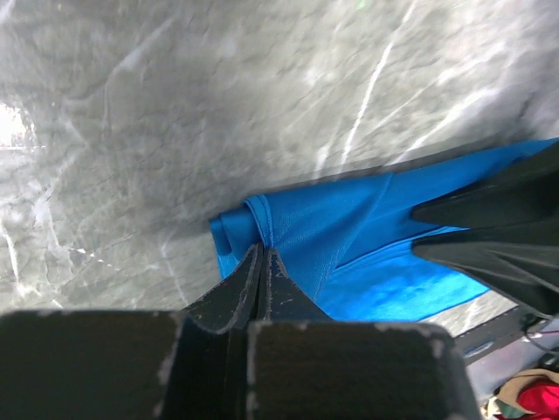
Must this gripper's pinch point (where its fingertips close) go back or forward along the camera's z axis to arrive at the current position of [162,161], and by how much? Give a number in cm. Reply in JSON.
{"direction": "back", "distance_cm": 2.0}

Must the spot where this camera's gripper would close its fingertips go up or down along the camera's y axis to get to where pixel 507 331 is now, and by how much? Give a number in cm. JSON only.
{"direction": "down", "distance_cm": 16.1}

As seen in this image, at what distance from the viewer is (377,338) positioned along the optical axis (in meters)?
0.032

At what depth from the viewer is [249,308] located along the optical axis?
3.24 inches

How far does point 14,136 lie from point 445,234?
195 mm

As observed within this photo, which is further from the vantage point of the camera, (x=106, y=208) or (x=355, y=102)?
(x=355, y=102)

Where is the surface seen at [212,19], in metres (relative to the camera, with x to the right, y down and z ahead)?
(-0.021, -0.062, 0.109)

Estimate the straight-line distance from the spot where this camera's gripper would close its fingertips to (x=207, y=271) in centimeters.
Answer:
3.9

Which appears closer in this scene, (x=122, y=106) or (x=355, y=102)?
(x=122, y=106)

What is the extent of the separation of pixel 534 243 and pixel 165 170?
0.539 feet

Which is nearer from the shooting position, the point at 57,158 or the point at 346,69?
the point at 57,158

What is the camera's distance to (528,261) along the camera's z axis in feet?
0.553

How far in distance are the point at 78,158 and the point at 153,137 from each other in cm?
2.6

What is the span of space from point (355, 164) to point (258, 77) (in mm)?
71

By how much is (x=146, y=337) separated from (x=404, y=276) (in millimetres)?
247

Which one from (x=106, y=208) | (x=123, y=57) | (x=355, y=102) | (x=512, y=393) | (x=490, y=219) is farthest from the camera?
(x=512, y=393)

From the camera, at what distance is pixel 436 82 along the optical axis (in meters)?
0.166

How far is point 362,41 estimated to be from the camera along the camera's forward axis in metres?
0.136

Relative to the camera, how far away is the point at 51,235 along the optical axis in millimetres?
126

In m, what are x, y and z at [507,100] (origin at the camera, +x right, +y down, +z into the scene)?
(0.134, -0.066, 0.198)

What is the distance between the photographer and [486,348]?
1.658 feet

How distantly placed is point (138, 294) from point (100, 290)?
1.7cm

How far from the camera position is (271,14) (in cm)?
11.6

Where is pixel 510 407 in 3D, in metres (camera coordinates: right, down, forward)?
(0.583, 0.489, 0.849)

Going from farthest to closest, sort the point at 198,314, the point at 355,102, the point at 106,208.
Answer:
the point at 355,102, the point at 106,208, the point at 198,314

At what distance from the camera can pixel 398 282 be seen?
254 millimetres

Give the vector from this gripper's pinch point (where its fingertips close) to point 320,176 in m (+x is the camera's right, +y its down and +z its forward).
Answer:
(0.027, -0.035, 0.019)
